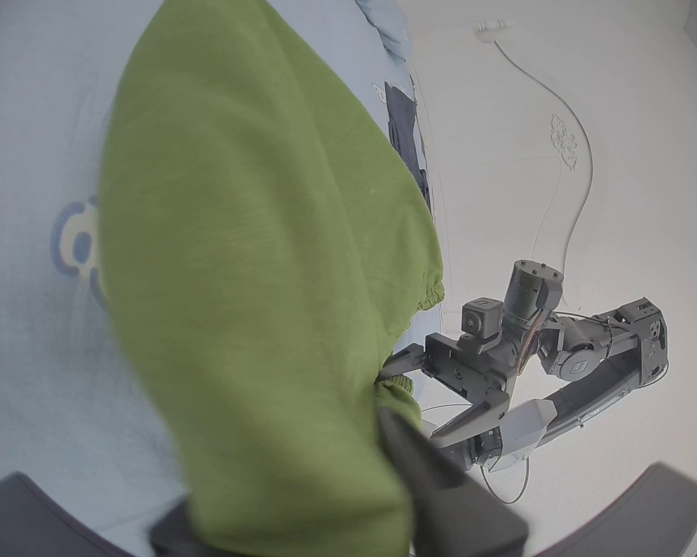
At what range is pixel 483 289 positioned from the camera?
766 mm

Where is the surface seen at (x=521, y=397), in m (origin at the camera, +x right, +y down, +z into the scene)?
(0.615, 0.409, 0.644)

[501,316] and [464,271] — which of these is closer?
[501,316]

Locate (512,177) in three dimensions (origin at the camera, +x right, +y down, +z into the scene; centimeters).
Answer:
(59.1, -36.6, 70.2)

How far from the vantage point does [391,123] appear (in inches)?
15.03

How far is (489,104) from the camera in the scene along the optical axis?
2.338 ft

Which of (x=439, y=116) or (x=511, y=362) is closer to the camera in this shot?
(x=511, y=362)

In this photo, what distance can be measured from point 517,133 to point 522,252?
1.497ft

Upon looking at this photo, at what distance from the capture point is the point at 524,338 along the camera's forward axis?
0.672ft

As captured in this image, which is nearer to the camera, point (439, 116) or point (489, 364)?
point (489, 364)

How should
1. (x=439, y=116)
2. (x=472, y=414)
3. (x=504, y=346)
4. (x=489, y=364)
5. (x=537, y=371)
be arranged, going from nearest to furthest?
(x=472, y=414) < (x=489, y=364) < (x=504, y=346) < (x=537, y=371) < (x=439, y=116)

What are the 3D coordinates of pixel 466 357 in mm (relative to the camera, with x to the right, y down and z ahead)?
(110, 72, 195)

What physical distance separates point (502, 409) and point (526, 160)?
91.6 cm

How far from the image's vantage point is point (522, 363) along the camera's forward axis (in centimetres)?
20.2

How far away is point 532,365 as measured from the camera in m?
0.640

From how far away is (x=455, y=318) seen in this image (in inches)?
31.85

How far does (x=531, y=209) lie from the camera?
2.226 ft

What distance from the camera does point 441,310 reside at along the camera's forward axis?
31.61 inches

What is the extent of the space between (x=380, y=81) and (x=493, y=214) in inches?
24.04

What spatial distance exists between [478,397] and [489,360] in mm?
34

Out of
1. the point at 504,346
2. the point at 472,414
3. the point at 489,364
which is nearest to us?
the point at 472,414

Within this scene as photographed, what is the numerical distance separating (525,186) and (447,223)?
1.054 ft

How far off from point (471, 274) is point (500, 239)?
6.41 inches
